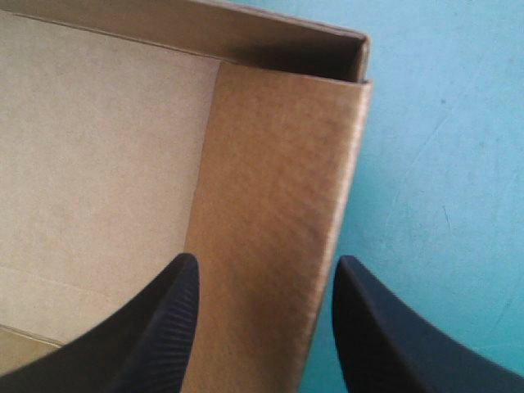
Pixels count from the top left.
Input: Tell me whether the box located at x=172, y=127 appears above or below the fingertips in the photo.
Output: In the photo, the box located at x=172, y=127 is above the fingertips.
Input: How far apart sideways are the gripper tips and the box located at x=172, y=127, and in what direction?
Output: Just about 4.6 centimeters left.
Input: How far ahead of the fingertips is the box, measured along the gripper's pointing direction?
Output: Still 9.7 centimeters.
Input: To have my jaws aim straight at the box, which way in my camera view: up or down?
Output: It has to go up to point at the box.
